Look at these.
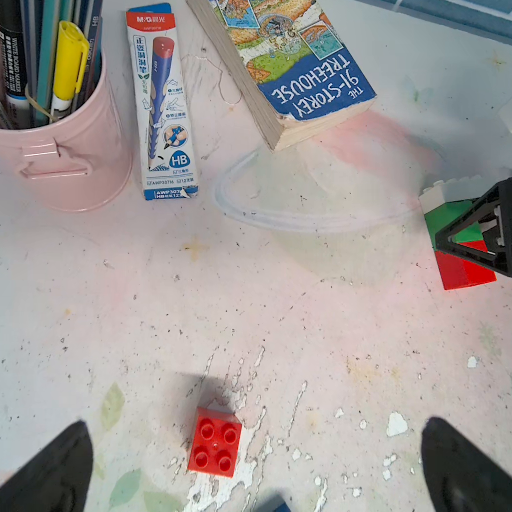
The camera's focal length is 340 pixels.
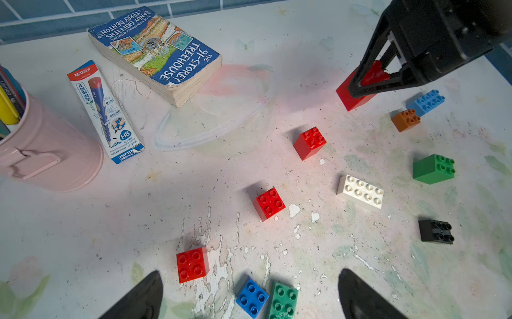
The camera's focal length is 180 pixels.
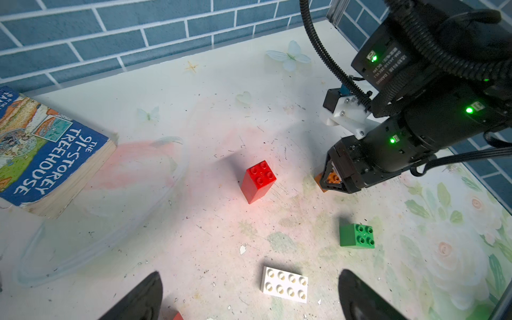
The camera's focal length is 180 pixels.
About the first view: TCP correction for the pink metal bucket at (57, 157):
left by 12 centimetres; up by 3 centimetres
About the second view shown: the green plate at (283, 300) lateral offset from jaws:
right by 4 centimetres
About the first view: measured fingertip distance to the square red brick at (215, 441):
16 centimetres
